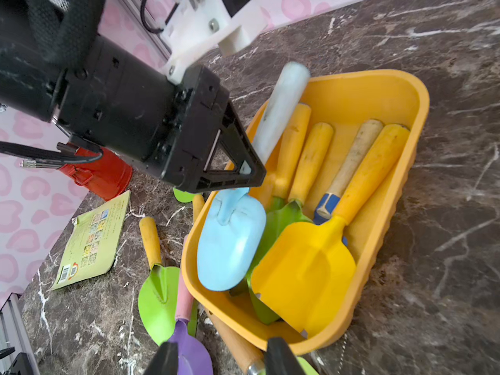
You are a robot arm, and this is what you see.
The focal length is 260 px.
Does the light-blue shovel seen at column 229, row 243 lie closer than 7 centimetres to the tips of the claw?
No.

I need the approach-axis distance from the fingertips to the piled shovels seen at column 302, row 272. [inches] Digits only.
4.5

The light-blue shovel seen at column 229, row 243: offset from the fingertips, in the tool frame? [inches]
right by 0.4; down by 1.7; forward by 5.2

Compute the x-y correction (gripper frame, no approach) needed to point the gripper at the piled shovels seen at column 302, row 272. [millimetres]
right by 73; down by 58

